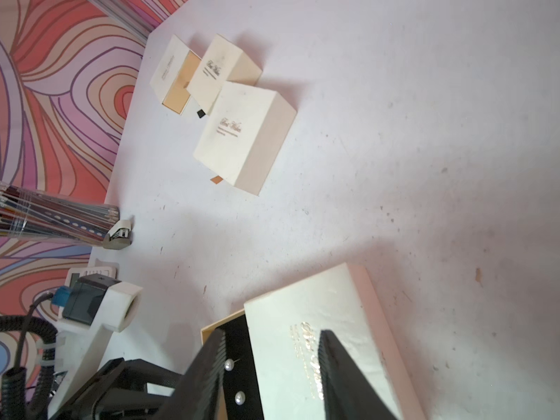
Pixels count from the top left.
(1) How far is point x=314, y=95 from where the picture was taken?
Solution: It's roughly 23.1 cm from the lens.
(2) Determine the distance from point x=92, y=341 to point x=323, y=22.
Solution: About 35.1 cm.
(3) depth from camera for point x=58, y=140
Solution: I'd say 50.8 cm.
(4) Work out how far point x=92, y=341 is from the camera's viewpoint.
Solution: Approximately 19.0 cm.
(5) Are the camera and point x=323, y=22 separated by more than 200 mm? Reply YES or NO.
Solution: YES
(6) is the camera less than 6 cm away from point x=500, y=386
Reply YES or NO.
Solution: NO
